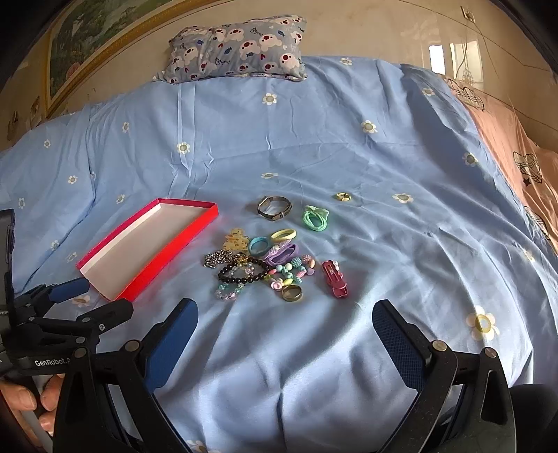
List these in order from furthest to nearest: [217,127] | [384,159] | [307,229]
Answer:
[217,127] > [384,159] > [307,229]

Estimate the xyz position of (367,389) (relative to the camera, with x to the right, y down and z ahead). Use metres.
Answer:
(0.072, 0.129, 0.140)

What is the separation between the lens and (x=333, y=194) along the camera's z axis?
1.388ft

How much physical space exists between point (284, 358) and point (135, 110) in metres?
0.915

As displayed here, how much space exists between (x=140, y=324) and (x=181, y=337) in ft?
0.640

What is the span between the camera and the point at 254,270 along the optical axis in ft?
0.935

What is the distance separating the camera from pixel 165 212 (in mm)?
470

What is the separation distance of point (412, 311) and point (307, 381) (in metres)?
0.128

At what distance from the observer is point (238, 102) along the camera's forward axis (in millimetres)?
589

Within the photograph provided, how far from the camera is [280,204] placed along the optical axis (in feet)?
1.361

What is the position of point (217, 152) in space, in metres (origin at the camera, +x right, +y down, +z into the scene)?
(-0.209, -0.276, 0.620)

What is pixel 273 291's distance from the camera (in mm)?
244

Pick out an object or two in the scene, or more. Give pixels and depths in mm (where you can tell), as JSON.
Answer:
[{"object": "red hair clip", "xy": [334, 274], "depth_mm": 243}, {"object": "dark bead bracelet", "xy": [243, 272]}, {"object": "patterned pillow", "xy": [237, 48]}, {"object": "small gold ring", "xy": [344, 196]}, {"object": "metal ring", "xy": [292, 292]}, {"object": "metal bangle", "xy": [274, 208]}]

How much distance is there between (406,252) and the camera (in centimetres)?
26.7

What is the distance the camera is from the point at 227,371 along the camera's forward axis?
0.156 m

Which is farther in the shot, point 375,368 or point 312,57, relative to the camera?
point 312,57

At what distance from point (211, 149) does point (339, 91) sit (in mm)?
453

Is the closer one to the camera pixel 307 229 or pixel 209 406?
pixel 209 406
